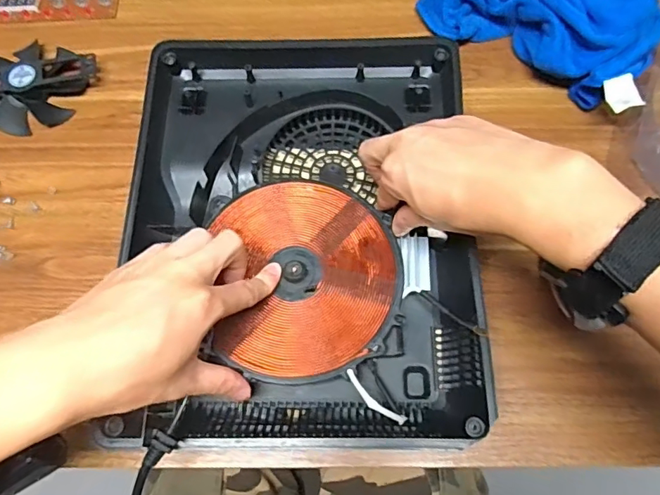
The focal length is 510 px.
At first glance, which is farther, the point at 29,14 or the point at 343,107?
the point at 29,14

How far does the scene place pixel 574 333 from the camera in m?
0.396

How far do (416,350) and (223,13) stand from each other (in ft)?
1.338

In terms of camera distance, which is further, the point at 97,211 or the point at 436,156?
the point at 97,211

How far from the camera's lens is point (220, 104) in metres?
0.471

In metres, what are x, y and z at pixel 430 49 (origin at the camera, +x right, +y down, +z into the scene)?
(0.091, -0.178, 0.461)

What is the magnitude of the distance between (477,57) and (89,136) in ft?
1.285

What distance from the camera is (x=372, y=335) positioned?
1.203 ft

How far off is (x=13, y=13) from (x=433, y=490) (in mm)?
664

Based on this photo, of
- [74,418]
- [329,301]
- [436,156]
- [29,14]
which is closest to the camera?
[74,418]

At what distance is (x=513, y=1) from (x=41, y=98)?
0.469 meters

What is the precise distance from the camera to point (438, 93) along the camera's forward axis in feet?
1.535

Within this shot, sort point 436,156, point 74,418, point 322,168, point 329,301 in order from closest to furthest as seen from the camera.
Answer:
point 74,418 < point 436,156 < point 329,301 < point 322,168

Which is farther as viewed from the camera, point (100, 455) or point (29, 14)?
point (29, 14)

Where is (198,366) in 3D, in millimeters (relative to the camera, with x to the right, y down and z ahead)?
(-82, 74, 317)

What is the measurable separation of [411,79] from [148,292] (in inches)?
12.28

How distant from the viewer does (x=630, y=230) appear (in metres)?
0.244

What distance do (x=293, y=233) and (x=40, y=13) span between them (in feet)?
1.299

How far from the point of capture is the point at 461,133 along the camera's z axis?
0.317m

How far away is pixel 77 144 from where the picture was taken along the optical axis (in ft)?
1.615

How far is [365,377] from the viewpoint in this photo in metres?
0.382

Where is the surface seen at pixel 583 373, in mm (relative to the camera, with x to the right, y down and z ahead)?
(195, 97, 393)

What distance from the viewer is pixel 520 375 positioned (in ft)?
1.317
